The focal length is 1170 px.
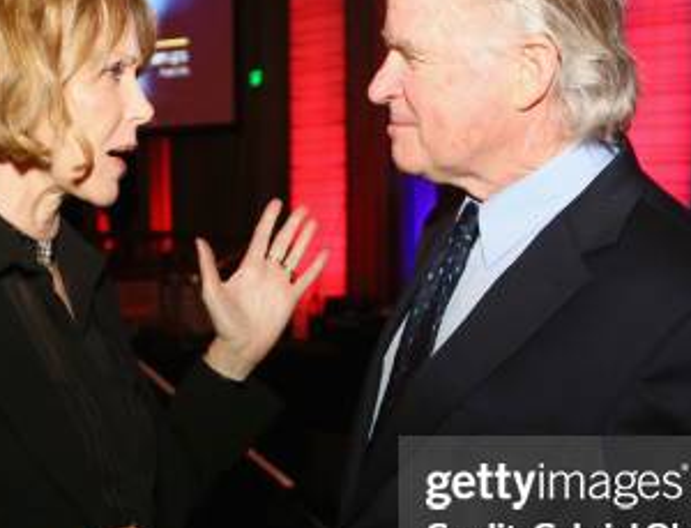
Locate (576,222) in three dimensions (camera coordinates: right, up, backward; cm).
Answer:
(27, 5, -140)

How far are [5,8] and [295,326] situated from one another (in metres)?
9.23

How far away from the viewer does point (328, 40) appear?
37.2 ft

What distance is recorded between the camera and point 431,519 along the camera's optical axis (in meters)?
1.39

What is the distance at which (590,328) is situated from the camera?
51.6 inches

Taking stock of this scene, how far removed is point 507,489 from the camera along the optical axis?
4.39 ft

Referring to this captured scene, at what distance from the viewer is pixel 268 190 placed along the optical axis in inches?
532

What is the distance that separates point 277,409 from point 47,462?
2.05 feet

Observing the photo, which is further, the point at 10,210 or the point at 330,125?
the point at 330,125

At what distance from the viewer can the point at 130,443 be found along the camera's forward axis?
1.52 m

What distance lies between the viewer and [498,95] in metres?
1.48

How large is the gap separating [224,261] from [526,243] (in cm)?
1022

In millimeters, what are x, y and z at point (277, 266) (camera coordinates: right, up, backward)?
(-114, -4, -1950)

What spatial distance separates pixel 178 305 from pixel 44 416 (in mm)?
8537

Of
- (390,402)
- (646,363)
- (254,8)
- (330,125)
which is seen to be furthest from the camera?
(254,8)

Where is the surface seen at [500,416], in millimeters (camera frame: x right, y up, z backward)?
(177, -174, -1341)

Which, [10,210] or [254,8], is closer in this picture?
[10,210]

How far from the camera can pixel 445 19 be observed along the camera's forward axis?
1.50m

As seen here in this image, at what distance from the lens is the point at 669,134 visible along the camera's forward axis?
8009mm

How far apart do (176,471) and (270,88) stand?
12280mm

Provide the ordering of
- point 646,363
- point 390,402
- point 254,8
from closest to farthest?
point 646,363
point 390,402
point 254,8

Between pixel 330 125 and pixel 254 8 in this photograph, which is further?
pixel 254 8
